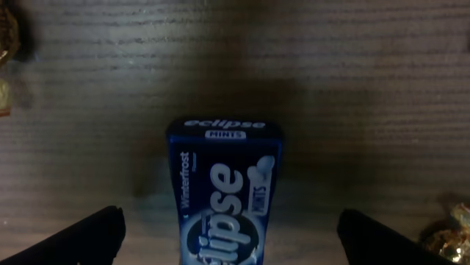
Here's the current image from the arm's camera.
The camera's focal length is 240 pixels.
If I'm the end effector, what's the offset to the blue mint pack at (223, 195) from my fingertips, in cm? Number only. Use signs: + is right and up and forward.
-0.3, 1.9, -1.2
